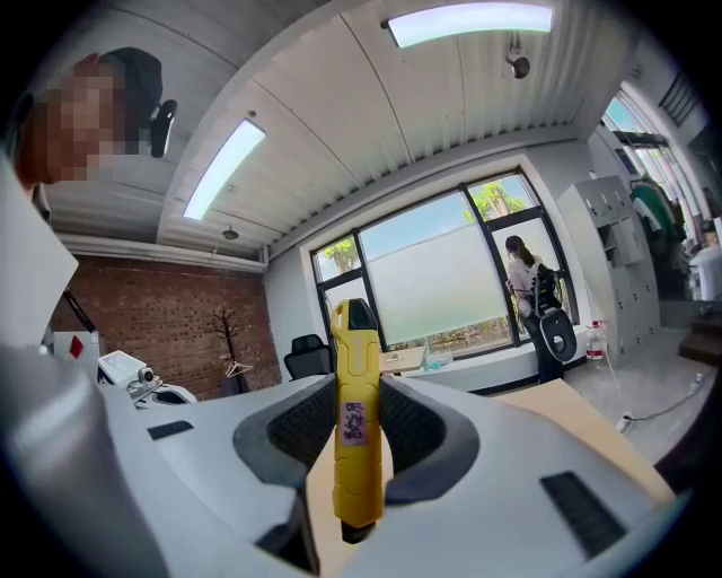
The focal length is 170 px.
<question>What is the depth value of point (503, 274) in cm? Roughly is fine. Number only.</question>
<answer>170</answer>
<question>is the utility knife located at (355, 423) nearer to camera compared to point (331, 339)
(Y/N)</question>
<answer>Y.</answer>
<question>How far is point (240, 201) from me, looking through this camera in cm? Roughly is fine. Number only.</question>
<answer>176</answer>
